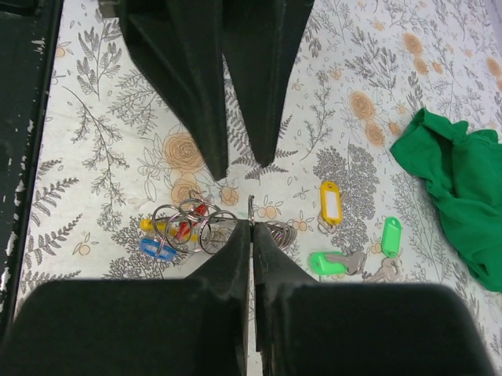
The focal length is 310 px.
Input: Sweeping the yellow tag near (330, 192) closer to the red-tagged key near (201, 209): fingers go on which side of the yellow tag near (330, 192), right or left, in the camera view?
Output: Right.
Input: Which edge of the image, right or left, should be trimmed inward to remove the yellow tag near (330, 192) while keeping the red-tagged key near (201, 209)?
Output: Right.
